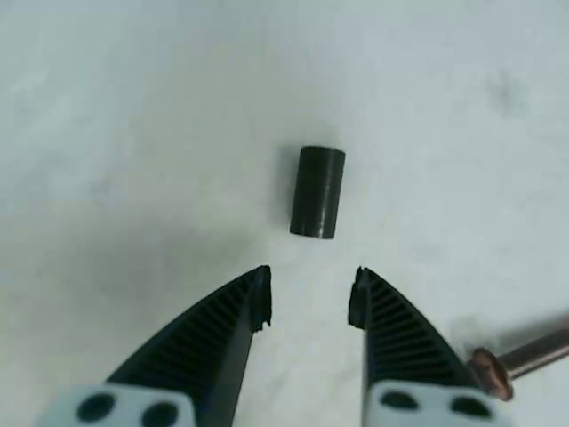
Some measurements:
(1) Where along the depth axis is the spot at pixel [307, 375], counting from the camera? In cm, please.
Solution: 17.4 centimeters.
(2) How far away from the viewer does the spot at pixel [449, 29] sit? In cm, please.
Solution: 17.4 centimeters.
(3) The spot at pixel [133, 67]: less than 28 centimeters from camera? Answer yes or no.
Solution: Yes.
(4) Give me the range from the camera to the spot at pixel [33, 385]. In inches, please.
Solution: 6.5 inches.
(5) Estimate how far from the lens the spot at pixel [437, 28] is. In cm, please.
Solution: 17.4 centimeters.
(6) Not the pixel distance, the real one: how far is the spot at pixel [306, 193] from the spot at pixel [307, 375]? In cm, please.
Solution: 7.9 centimeters.
